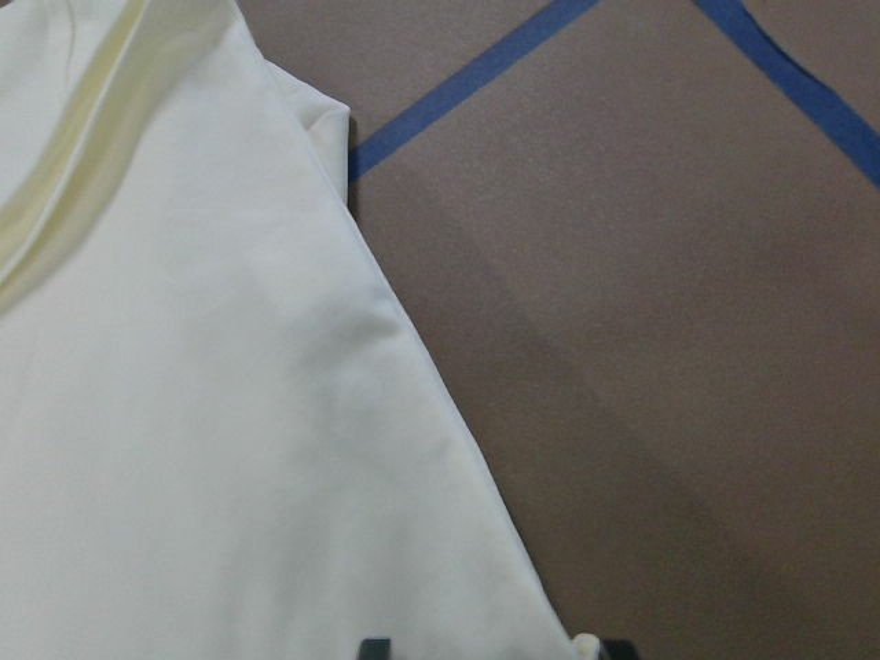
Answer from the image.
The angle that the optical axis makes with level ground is 70 deg.
